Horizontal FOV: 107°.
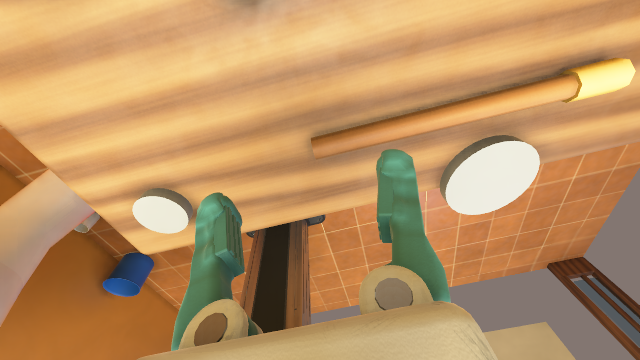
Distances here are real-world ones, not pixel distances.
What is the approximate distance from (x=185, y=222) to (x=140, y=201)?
0.048m

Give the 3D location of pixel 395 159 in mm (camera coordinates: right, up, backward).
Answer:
(32, 9, -102)

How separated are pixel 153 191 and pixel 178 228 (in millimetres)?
51

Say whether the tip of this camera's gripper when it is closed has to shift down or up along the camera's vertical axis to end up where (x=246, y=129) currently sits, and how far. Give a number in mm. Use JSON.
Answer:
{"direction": "up", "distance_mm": 52}

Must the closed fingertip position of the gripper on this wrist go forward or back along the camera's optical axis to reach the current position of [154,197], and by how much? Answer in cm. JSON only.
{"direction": "forward", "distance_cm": 12.5}

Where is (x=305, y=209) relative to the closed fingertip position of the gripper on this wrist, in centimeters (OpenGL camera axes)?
(-1.0, -3.2, -16.7)

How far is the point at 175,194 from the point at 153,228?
5.3 cm

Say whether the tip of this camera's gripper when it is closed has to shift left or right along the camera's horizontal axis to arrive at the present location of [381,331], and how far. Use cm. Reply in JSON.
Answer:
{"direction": "right", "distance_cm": 1.8}

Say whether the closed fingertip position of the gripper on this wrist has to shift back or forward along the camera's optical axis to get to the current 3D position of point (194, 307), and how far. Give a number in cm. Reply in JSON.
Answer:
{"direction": "back", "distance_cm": 4.9}

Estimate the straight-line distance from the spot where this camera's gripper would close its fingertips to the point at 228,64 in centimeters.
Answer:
13.9

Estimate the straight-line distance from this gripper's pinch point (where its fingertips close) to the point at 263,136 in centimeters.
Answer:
12.8

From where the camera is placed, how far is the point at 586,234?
1.753 m

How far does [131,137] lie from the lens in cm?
22.4

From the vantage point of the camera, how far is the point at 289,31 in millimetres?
184

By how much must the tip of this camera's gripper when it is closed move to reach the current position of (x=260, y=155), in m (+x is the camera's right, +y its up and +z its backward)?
(-0.053, 0.029, -0.121)

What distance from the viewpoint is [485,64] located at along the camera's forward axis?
0.207 meters

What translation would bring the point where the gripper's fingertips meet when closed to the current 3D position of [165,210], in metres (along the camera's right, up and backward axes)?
(-0.160, -0.029, -0.136)

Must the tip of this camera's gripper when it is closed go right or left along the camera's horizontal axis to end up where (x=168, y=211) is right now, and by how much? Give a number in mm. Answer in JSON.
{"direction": "left", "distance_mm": 158}

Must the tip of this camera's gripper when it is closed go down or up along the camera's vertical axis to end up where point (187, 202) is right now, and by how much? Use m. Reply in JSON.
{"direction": "down", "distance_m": 0.021}

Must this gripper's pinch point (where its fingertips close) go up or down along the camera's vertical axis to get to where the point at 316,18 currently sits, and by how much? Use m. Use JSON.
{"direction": "up", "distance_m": 0.126}
